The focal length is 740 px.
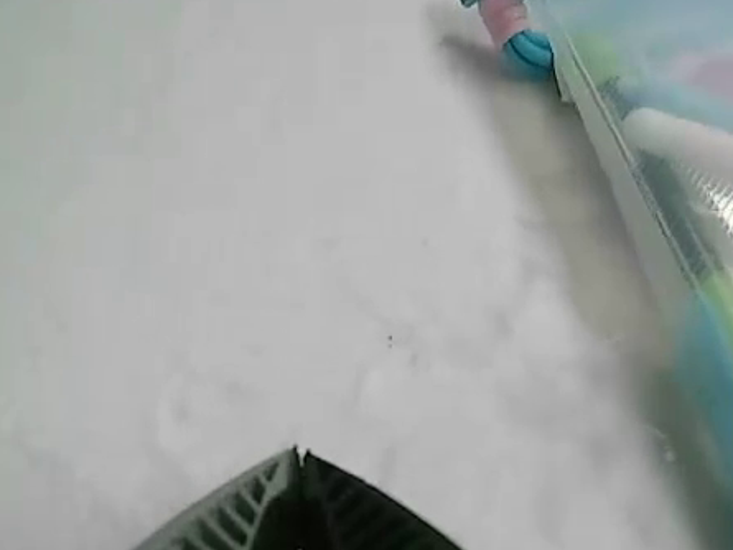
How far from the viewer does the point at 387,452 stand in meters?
0.201

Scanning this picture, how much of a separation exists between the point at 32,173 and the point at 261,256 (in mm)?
122

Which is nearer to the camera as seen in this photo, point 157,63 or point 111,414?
point 111,414

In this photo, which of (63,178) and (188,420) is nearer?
(188,420)

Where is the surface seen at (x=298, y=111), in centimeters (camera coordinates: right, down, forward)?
(-2.7, -6.4, 29.6)

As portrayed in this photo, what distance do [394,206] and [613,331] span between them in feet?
0.276

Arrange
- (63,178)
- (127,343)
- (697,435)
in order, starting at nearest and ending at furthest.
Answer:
1. (697,435)
2. (127,343)
3. (63,178)

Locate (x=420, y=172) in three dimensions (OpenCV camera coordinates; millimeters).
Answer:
(19, -36, 265)

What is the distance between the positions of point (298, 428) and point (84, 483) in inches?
2.52

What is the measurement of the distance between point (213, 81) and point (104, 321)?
0.123 m

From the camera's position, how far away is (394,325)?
0.732 feet

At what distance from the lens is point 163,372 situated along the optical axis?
22.8 centimetres

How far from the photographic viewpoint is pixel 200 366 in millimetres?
227

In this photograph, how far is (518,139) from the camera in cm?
26.7

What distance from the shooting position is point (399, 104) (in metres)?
0.289

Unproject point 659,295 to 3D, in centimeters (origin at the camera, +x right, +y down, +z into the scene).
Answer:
(8.2, 0.6, 21.2)

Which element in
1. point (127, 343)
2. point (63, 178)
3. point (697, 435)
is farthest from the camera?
point (63, 178)

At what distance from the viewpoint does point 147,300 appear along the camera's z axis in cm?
25.0

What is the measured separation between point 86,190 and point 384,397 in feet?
0.523

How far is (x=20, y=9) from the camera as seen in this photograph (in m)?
0.390

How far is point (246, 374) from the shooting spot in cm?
22.1

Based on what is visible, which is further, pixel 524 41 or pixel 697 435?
pixel 524 41

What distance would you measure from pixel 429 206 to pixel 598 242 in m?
0.056
